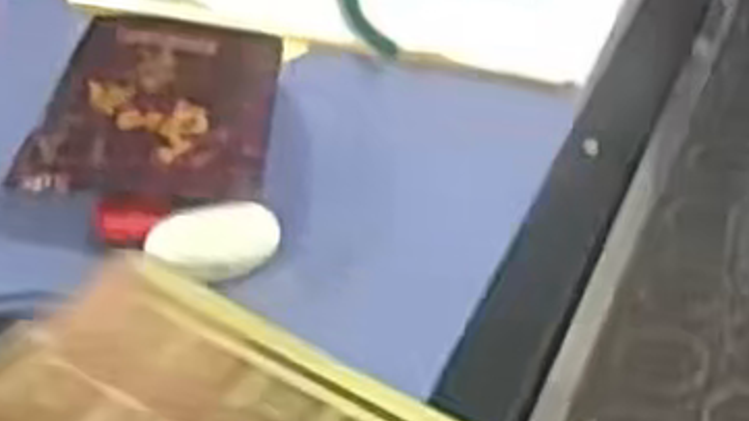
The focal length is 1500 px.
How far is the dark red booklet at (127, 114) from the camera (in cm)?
78.7
